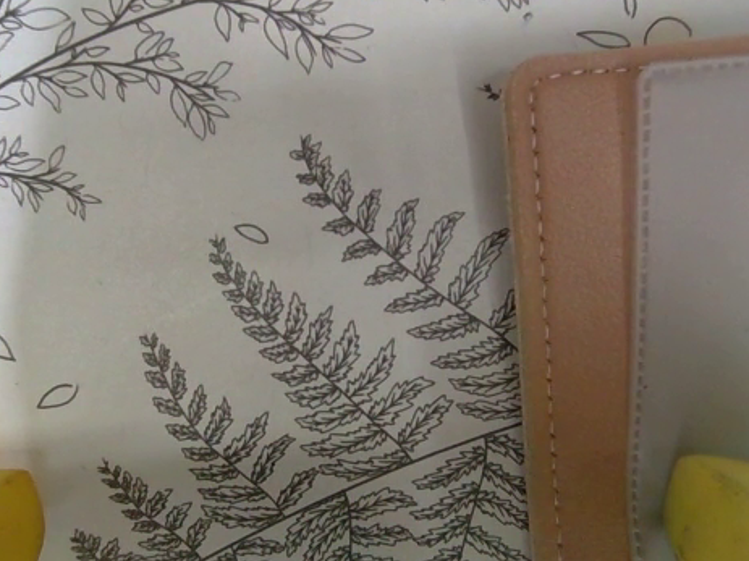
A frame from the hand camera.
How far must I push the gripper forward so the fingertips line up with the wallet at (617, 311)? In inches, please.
about 0.3 in
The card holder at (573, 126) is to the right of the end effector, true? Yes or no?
yes
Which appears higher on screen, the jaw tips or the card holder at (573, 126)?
the card holder at (573, 126)
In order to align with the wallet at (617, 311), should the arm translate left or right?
right
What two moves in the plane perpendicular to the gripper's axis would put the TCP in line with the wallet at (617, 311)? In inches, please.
1.5 in right; 1.1 in up
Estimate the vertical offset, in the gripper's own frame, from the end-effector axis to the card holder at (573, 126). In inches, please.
2.1 in up
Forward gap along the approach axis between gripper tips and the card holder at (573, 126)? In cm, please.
about 1.1 cm
